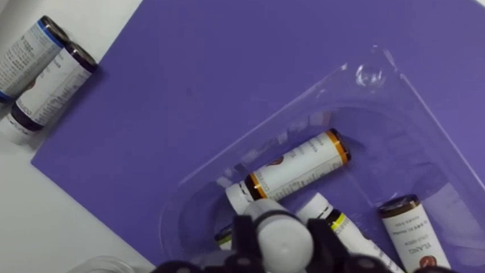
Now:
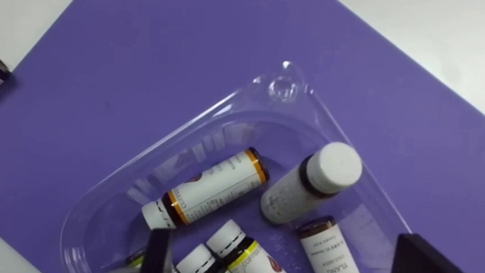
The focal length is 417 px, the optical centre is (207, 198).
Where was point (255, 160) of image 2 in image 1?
[336, 142]
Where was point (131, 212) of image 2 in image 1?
[215, 194]
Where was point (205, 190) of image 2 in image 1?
[287, 173]
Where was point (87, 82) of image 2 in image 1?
[169, 70]
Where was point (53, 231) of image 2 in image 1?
[144, 212]
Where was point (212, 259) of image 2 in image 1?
hidden
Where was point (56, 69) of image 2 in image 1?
[138, 59]
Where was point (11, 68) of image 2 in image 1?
[98, 60]
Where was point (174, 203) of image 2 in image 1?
[257, 186]
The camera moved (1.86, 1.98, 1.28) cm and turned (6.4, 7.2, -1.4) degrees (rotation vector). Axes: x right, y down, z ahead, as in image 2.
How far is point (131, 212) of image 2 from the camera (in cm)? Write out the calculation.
Match in image 1: (215, 194)
Lens distortion: small
Without the rotation = (215, 194) rotated by (-6.4, -7.2, 1.4) degrees = (162, 240)
Shift in x = 162 − 131 = 31 px
Pixels from centre = 162 − 207 = -45 px
Depth = (focal length × move right − pixels from centre × move ahead) / shift = (417 × 1.86 − (-45) × 1.28) / 31 = (775.62 − (-57.6)) / 31 = 833.22 / 31 = 26.9 cm
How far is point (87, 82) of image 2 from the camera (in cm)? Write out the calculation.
Match in image 1: (169, 70)
Lens distortion: small
Without the rotation = (169, 70) rotated by (-6.4, -7.2, 1.4) degrees = (120, 116)
Shift in y = 116 − 82 = 34 px
Pixels from centre = 116 − 198 = -82 px
Depth = (focal length × move down − pixels from centre × move ahead) / shift = (417 × 1.98 − (-82) × 1.28) / 34 = (825.66 − (-104.96)) / 34 = 930.62 / 34 = 27.4 cm
